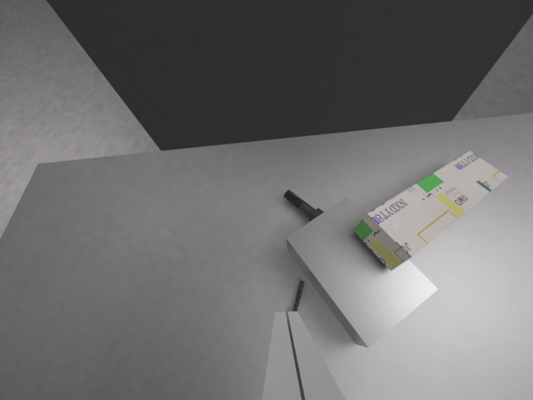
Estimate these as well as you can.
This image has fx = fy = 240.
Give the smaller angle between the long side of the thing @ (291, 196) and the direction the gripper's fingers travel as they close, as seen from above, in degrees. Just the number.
45
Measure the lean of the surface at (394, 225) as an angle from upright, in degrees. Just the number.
73
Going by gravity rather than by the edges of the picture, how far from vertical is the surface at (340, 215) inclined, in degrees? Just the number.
90
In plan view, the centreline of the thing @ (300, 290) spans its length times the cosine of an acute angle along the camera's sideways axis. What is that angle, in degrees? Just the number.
72
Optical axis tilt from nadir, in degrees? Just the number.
28
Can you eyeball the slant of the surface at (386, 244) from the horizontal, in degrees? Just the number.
73
